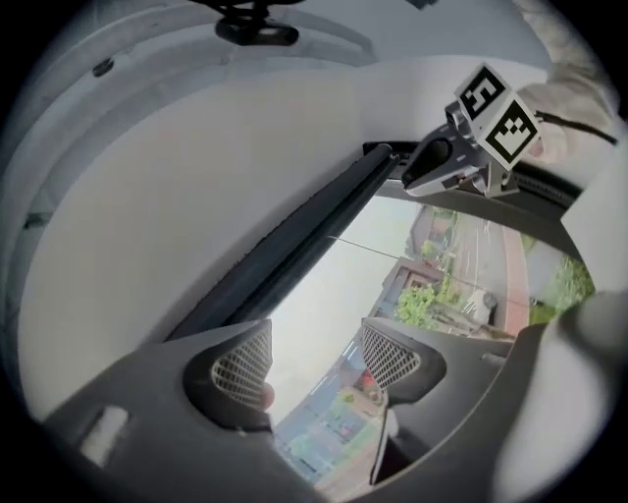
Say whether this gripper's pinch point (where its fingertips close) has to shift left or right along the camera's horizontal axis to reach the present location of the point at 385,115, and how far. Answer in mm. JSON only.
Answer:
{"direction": "right", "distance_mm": 212}

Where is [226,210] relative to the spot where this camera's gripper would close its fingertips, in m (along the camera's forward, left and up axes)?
(0.140, 0.178, 0.122)

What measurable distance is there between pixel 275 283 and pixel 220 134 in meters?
0.282

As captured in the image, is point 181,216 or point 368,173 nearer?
point 181,216

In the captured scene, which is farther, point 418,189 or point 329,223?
point 329,223

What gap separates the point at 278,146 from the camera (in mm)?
282

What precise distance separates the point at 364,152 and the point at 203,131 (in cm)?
53.3

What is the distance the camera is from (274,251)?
0.260 m

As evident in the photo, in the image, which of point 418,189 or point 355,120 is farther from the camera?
point 355,120

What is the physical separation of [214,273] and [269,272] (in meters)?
0.127

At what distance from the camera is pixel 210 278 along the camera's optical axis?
0.261m

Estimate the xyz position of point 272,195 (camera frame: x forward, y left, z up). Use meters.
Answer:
(0.314, 0.098, 0.117)

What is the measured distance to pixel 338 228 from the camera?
1.040ft

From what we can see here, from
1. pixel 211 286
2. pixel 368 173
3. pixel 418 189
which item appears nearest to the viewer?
pixel 418 189

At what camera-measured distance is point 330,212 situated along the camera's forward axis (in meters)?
0.321

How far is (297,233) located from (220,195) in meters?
0.162

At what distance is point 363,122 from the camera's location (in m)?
0.416

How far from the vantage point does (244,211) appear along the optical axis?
0.917 ft

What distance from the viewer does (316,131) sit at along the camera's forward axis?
1.109ft

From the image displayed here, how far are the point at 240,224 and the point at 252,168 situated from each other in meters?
0.115

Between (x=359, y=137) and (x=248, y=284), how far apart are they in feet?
1.954

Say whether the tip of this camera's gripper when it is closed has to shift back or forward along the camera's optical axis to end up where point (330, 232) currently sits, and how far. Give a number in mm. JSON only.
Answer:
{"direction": "forward", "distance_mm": 198}

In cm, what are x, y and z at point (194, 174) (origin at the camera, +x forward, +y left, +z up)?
(18.9, 20.0, 12.0)

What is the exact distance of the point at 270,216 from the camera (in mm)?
328

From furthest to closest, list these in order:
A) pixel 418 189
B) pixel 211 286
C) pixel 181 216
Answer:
pixel 211 286
pixel 181 216
pixel 418 189

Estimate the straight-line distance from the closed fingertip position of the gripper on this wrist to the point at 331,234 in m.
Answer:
0.214

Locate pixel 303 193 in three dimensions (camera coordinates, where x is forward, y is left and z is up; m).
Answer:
(0.379, 0.033, 0.144)
